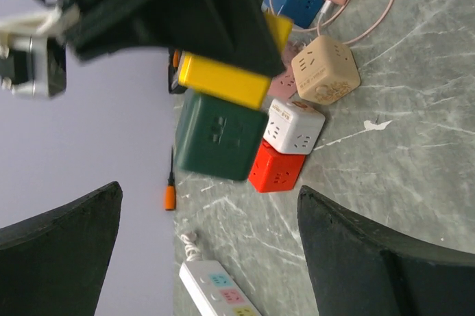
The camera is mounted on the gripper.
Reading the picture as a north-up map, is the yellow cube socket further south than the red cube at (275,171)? no
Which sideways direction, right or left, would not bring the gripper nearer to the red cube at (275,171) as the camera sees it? left
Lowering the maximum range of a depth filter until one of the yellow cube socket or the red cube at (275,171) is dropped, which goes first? the red cube
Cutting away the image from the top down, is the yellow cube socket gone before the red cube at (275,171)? yes
